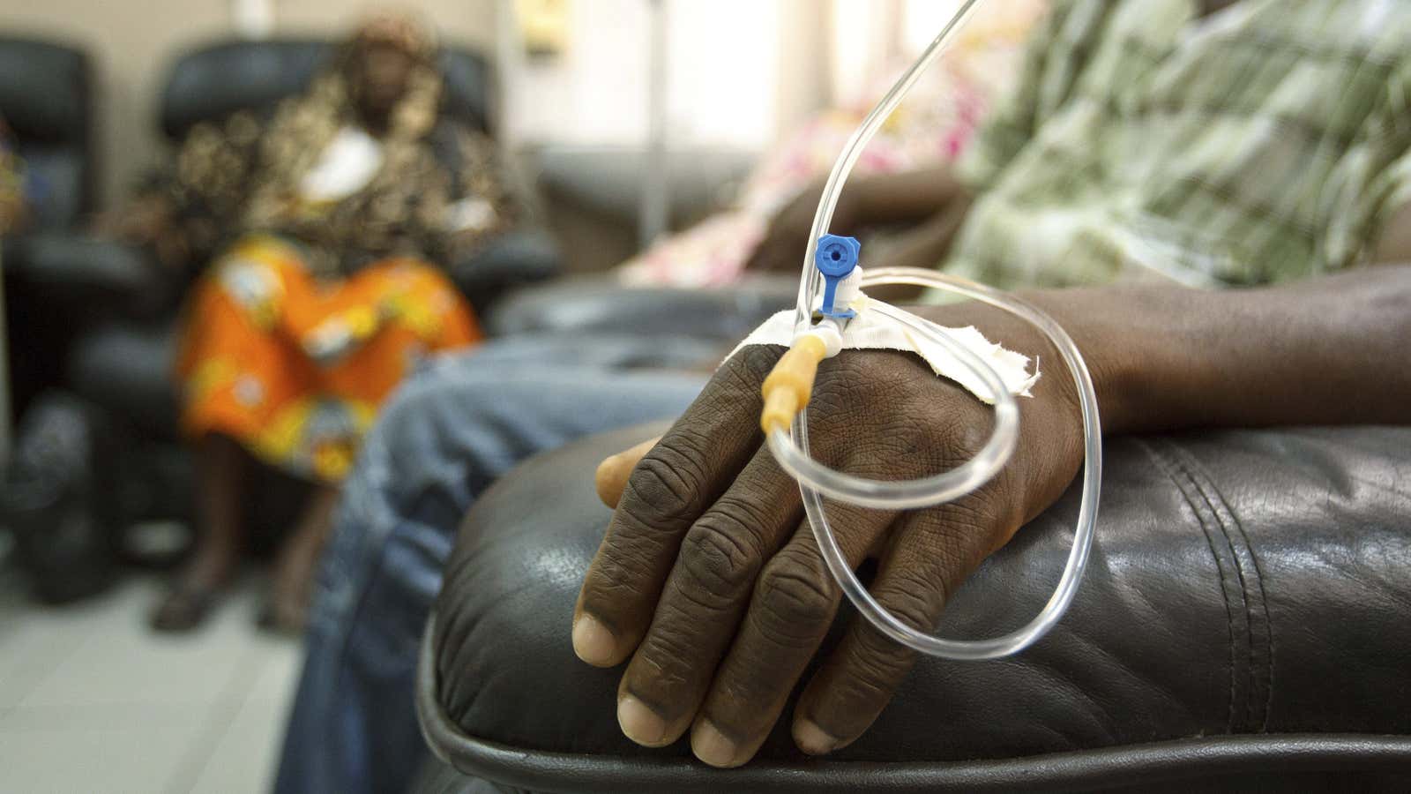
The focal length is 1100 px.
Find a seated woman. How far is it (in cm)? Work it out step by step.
Pixel: (312, 284)
Opposite edges: (197, 624), (401, 21)
Apparent span = √((401 − 197)² + (624 − 21)²) = 637 px
True span ≈ 125.0 cm
Depth = focal length × true span ÷ apparent span = 1100 × 125.0 ÷ 637 = 215.9 cm
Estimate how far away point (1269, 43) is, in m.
0.93
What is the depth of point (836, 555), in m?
0.47
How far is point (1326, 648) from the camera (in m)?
0.51
